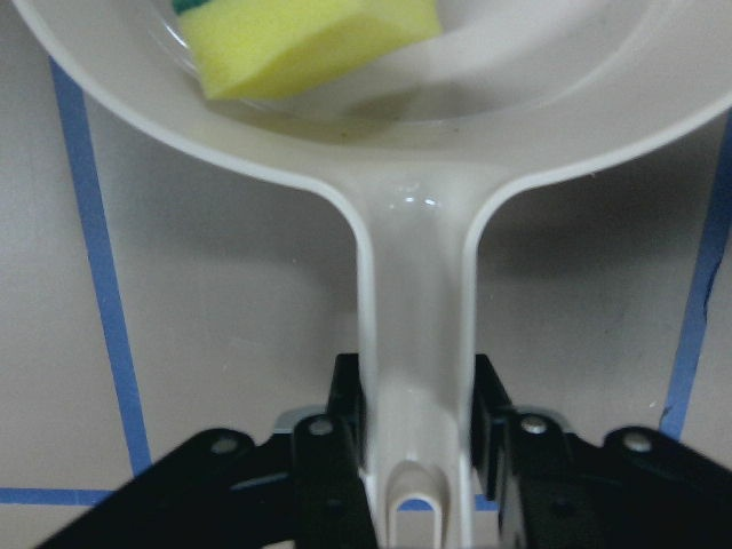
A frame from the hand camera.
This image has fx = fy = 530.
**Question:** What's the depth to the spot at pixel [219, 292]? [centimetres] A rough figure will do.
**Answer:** Close to 22 centimetres.

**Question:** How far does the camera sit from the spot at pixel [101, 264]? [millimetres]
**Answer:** Estimated at 216 millimetres.

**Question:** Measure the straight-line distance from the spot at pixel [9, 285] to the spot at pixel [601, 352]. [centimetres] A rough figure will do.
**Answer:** It's about 25 centimetres.

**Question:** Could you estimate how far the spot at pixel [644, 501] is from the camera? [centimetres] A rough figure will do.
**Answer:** Around 10 centimetres.

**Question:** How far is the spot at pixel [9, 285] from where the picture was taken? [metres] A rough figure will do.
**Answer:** Looks like 0.22 metres.

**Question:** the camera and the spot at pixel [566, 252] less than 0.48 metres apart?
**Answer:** yes

